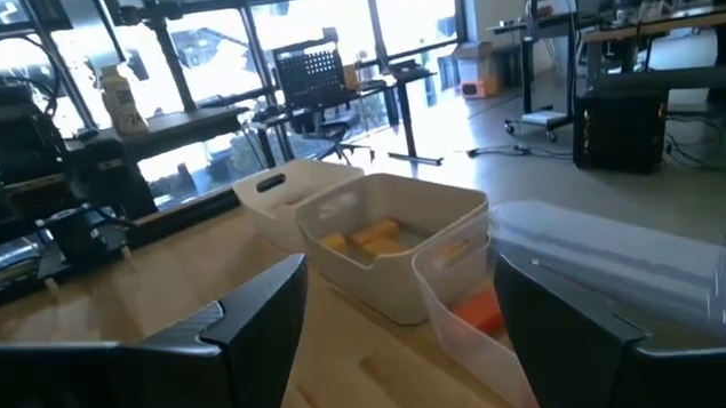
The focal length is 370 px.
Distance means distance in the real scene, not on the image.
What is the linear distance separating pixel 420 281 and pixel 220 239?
44.4cm

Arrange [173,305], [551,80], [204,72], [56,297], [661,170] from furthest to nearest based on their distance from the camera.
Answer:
1. [551,80]
2. [204,72]
3. [661,170]
4. [56,297]
5. [173,305]

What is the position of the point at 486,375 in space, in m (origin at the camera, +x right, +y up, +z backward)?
(0.085, -0.118, -0.253)

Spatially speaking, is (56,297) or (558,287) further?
(56,297)

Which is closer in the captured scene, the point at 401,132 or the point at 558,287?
the point at 558,287

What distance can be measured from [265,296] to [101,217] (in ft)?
2.377

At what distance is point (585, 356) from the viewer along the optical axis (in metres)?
0.067

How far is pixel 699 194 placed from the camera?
196.6cm

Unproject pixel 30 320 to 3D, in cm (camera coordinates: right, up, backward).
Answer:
(-44.8, -15.7, -50.2)

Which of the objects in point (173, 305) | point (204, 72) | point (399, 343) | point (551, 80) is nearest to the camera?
point (399, 343)

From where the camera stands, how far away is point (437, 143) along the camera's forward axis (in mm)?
3905

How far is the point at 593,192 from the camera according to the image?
225.4 cm

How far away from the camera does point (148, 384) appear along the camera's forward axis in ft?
0.136

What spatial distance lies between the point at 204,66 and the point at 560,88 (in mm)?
3681

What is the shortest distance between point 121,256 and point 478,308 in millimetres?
609

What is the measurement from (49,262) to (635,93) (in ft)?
9.357

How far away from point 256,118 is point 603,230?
2.496 meters

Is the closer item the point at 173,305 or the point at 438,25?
the point at 173,305

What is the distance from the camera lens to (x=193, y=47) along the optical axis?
133.31 inches

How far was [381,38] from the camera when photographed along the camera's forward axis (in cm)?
438.6

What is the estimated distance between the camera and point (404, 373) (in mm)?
287

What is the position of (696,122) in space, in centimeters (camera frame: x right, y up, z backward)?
(243.3, 59.3, -263.7)

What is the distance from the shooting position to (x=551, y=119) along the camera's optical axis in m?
3.274
